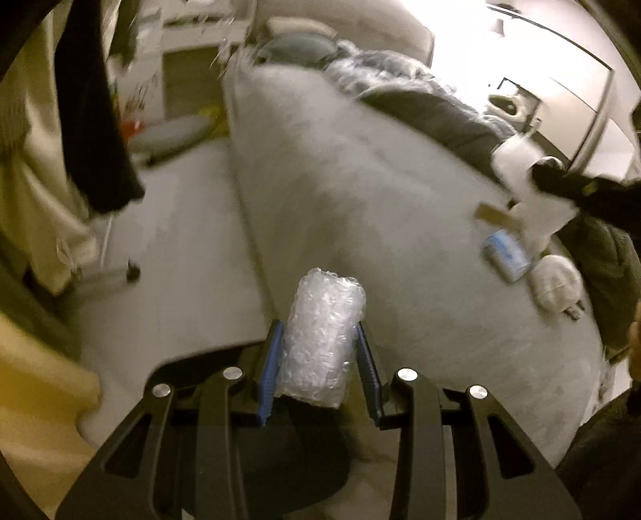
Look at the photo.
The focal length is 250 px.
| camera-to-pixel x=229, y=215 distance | 0.79 m |
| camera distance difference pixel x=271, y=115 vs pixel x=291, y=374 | 0.40 m |
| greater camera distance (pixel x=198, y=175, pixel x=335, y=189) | Pixel x=198, y=175 |
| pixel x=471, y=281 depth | 0.21 m |
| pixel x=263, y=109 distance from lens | 0.55 m |
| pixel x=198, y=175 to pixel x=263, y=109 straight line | 0.50 m |
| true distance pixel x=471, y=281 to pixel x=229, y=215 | 0.76 m |
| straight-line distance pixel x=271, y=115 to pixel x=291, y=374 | 0.57 m |
